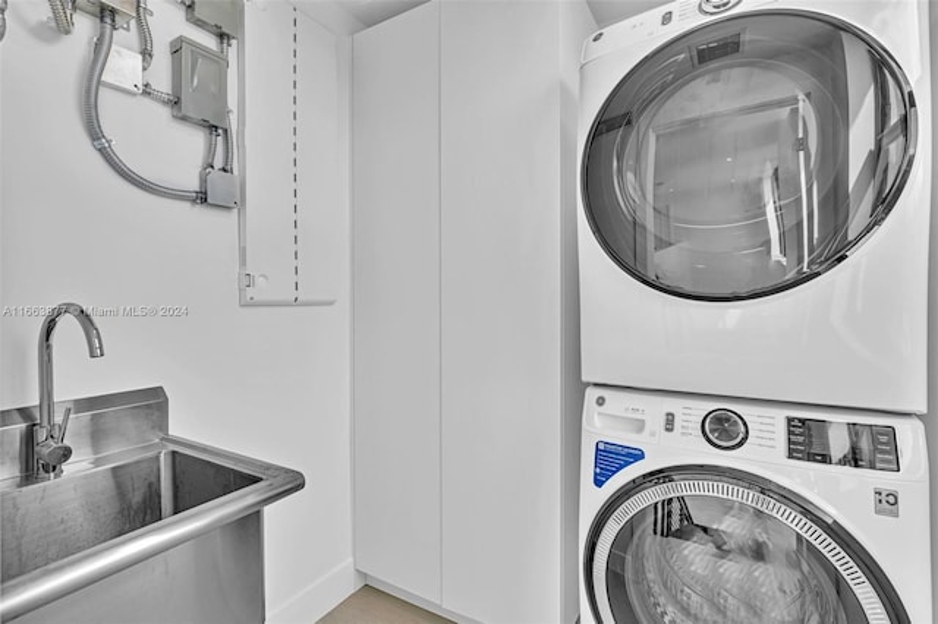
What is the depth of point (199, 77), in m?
1.43
